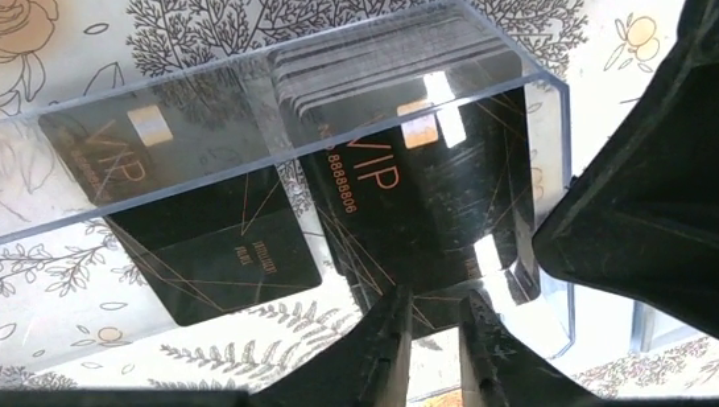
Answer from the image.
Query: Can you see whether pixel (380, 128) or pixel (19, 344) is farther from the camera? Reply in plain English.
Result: Pixel (19, 344).
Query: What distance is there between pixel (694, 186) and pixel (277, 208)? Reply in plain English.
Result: 0.127 m or so.
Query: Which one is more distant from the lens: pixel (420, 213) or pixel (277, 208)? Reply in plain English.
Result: Pixel (277, 208), by depth.
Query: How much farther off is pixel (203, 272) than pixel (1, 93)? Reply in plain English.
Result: Something like 0.036 m.
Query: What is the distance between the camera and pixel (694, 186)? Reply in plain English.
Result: Looks like 0.096 m.
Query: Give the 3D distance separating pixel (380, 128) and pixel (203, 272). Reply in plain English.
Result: The distance is about 0.103 m.
